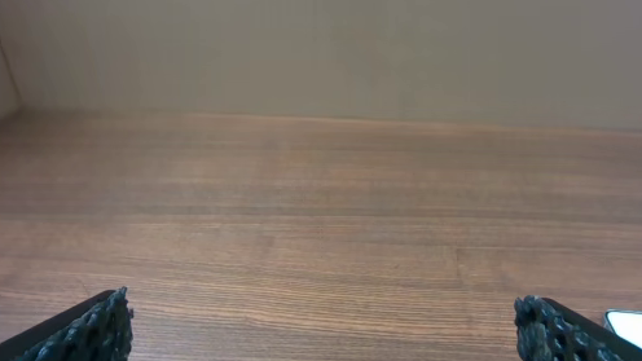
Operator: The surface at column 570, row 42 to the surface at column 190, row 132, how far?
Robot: Approximately 53.0 centimetres.
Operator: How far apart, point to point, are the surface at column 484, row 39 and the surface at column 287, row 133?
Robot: Approximately 29.6 centimetres.
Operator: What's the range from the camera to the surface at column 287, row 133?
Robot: Approximately 58.8 centimetres.
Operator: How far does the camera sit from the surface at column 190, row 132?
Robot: Approximately 59.6 centimetres.
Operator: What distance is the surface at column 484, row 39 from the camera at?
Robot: Approximately 54.9 centimetres.
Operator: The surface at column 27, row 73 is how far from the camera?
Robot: Approximately 66.2 centimetres.
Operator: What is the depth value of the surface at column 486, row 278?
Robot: Approximately 34.5 centimetres.
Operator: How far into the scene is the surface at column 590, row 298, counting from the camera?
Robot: Approximately 32.4 centimetres.
